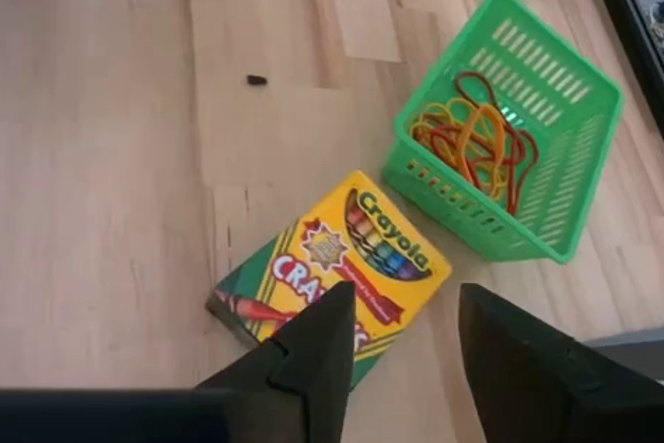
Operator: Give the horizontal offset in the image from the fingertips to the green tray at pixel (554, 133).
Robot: right by 12.0 cm
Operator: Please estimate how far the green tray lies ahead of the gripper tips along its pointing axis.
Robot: about 23.8 cm
